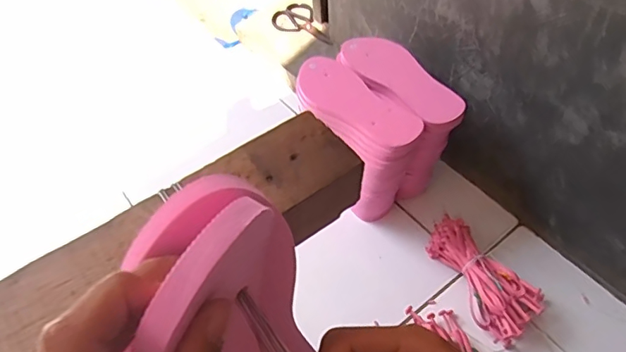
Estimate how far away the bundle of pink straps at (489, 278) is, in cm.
81.1
